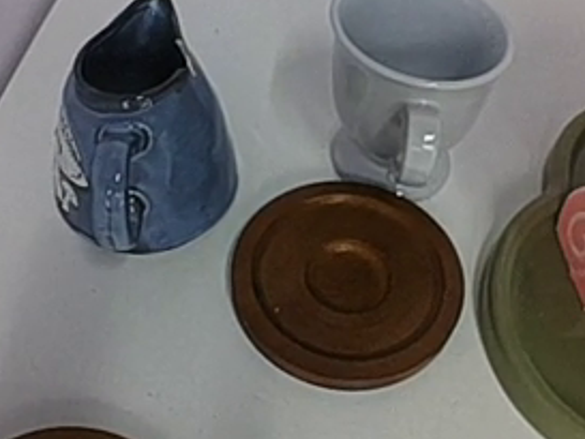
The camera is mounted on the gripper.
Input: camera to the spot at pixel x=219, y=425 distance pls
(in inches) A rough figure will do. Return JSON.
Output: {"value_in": 12}
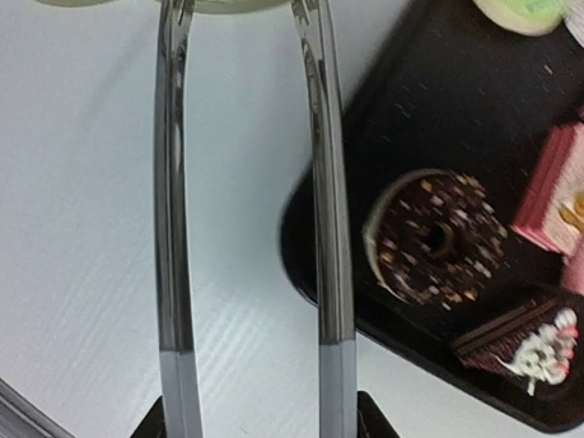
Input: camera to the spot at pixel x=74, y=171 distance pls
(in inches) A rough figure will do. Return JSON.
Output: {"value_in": 9}
